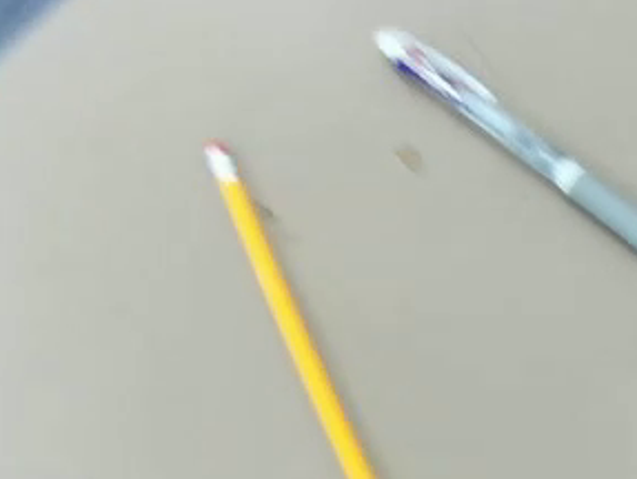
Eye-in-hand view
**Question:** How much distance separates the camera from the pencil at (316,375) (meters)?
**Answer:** 0.283 m.

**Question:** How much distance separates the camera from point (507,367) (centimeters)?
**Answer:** 26.7 cm.

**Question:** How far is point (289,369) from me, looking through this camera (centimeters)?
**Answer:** 29.1 cm.

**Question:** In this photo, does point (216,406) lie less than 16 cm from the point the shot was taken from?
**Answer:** Nope.

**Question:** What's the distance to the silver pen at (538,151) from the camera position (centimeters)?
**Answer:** 27.6 cm.

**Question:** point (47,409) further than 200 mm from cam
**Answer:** Yep.

